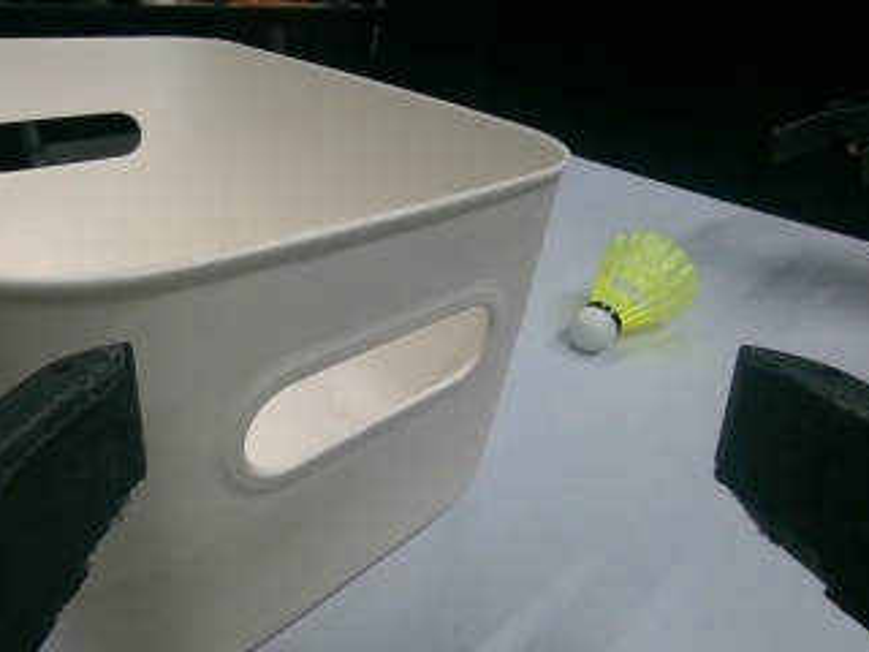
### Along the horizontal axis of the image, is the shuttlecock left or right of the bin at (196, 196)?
Right.

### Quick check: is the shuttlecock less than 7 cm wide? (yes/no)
Yes.

